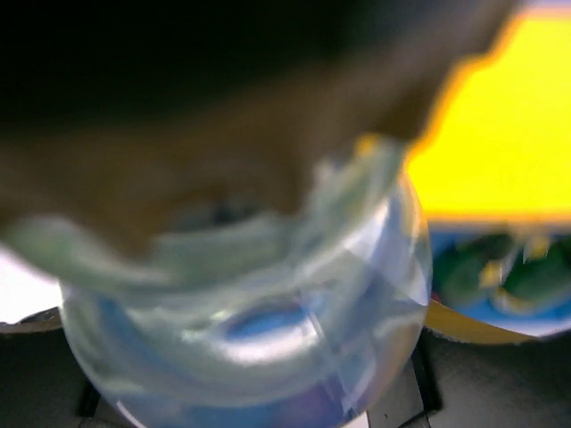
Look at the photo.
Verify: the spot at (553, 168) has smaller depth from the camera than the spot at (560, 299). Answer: Yep.
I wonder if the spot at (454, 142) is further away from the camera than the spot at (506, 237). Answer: Nope.
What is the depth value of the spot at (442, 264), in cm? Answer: About 37.4 centimeters from the camera.
